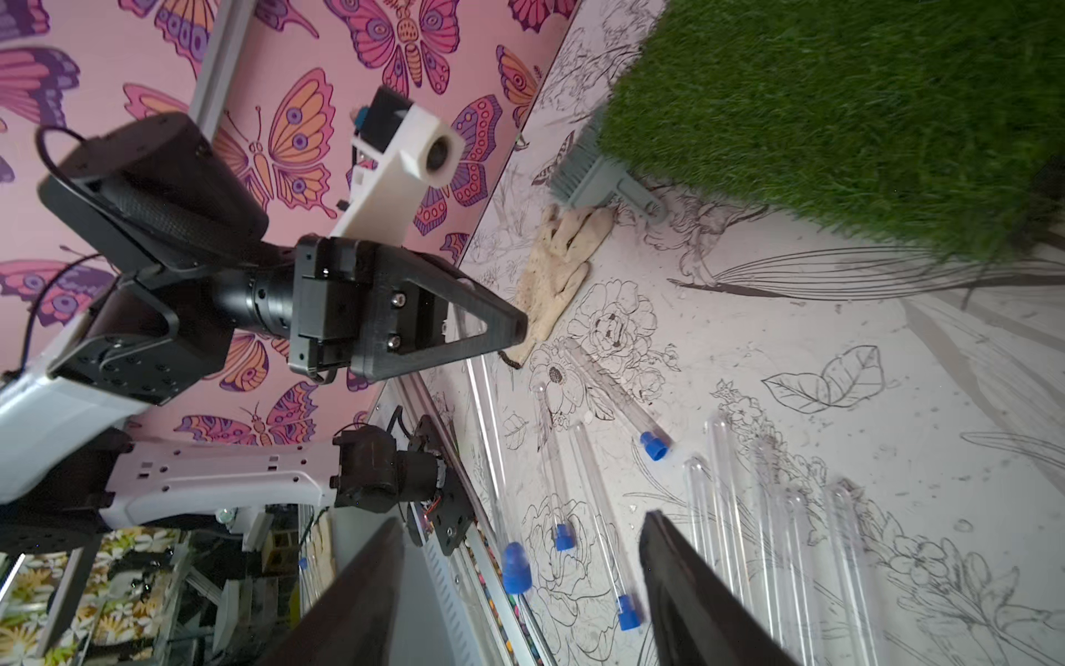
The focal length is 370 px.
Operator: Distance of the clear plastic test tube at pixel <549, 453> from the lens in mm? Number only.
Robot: 408
